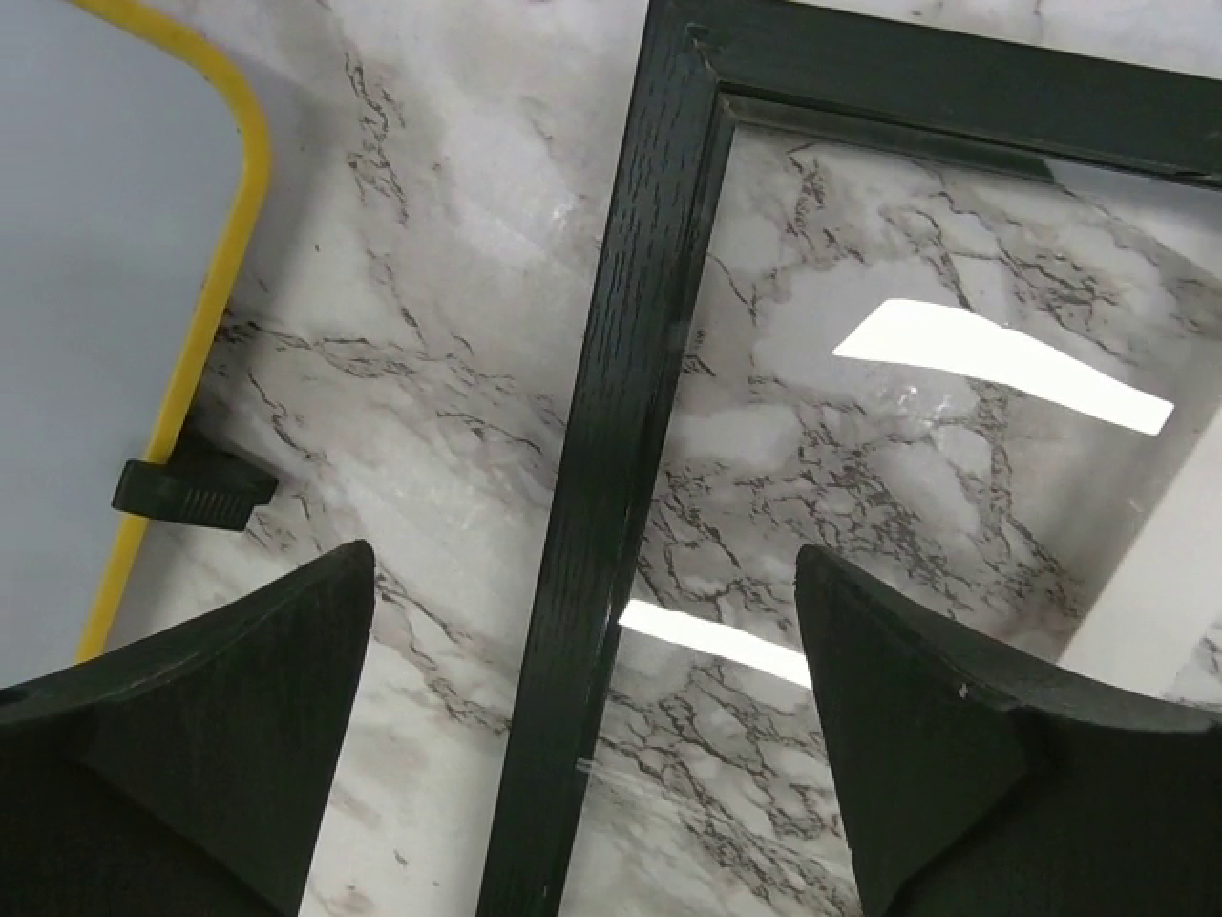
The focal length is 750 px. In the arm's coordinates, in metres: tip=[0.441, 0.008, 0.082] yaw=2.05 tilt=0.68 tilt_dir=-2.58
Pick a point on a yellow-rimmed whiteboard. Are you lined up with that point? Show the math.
Yellow-rimmed whiteboard: at (134, 138)
Where the gripper would land if lowered straight down: (600, 514)
Offset right in the picture ≈ -0.096 m
Offset up in the picture ≈ 0.085 m
Picture right, in the arm's axes = (cos(yaw), sin(yaw)) = (cos(2.05), sin(2.05)) = (-0.461, 0.887)
Picture up, in the arm's axes = (-sin(yaw), cos(yaw)) = (-0.887, -0.461)
Move = offset right * picture right + offset up * picture up = -0.096 * (-0.461, 0.887) + 0.085 * (-0.887, -0.461) = (-0.031, -0.124) m
Target = tip + move = (0.441, 0.008) + (-0.031, -0.124) = (0.410, -0.116) m
Length of the move = sqrt((-0.031)^2 + (-0.124)^2) = 0.128 m
Lined up (within 0.02 m)? 0.128 >= 0.02, so no
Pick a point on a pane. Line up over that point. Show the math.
Pane: at (995, 501)
Where the gripper would land if lowered straight down: (600, 514)
Offset right in the picture ≈ 0.104 m
Offset up in the picture ≈ 0.000 m
Picture right, in the arm's axes = (cos(yaw), sin(yaw)) = (cos(2.05), sin(2.05)) = (-0.461, 0.887)
Picture up, in the arm's axes = (-sin(yaw), cos(yaw)) = (-0.887, -0.461)
Move = offset right * picture right + offset up * picture up = 0.104 * (-0.461, 0.887) + 0.000 * (-0.887, -0.461) = (-0.048, 0.092) m
Target = tip + move = (0.441, 0.008) + (-0.048, 0.092) = (0.393, 0.100) m
Length of the move = sqrt((-0.048)^2 + 0.092^2) = 0.104 m
Lined up already (within 0.02 m)? 0.104 >= 0.02, so no
